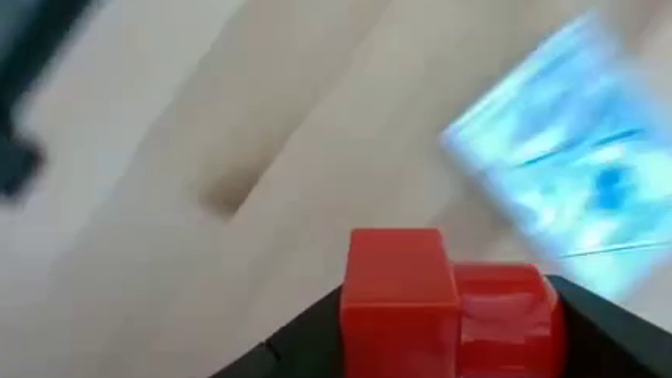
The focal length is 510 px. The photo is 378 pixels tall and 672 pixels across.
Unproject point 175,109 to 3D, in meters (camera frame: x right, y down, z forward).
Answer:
(-0.062, -0.031, 0.208)

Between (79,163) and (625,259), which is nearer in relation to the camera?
(625,259)

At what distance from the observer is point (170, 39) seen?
8.15 inches

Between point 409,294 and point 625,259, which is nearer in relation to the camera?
point 409,294

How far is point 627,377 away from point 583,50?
0.478 ft

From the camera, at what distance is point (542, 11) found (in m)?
0.195

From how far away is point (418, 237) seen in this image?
10.1cm

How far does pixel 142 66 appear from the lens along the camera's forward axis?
0.208 m

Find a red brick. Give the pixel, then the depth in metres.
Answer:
(445, 347), 0.073 metres

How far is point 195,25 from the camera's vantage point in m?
0.206

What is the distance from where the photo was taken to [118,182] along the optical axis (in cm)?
21.0

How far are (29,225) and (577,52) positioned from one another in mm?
220

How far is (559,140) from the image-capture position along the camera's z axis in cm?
17.8

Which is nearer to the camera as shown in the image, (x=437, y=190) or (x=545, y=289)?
(x=545, y=289)

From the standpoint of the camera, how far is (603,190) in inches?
6.96

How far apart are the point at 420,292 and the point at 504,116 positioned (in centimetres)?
12.2

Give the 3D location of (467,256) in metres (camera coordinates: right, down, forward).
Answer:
(0.054, 0.028, 0.200)

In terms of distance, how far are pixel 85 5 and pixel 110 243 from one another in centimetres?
9.2
